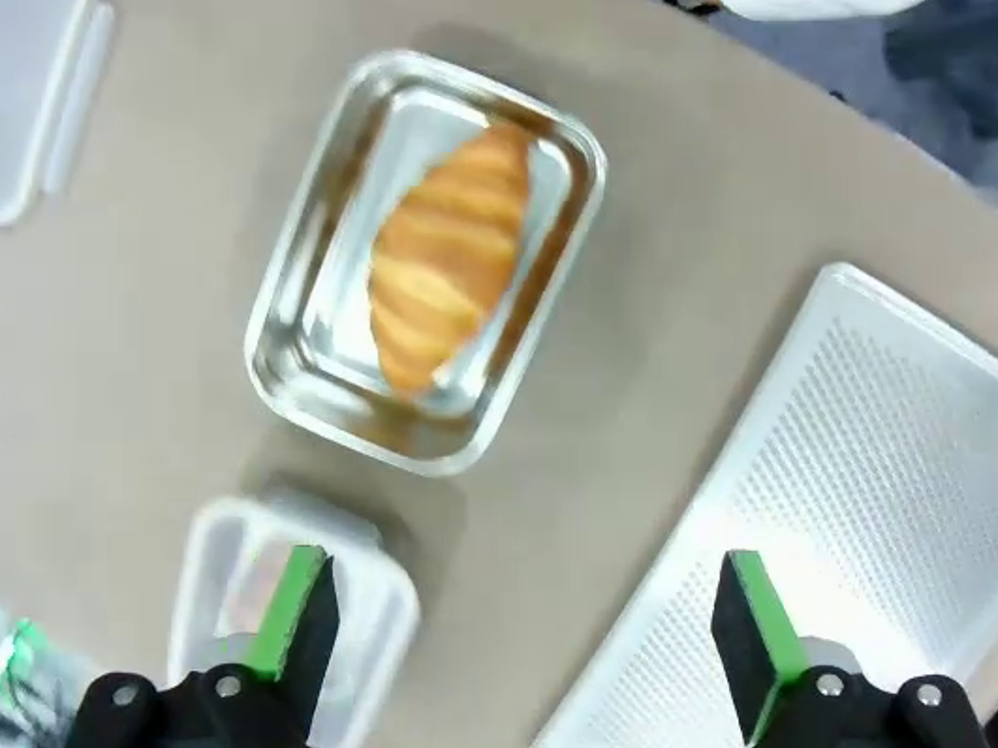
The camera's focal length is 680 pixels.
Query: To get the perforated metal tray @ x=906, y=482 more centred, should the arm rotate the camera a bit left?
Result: no
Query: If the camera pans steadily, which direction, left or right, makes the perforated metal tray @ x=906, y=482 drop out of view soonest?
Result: left
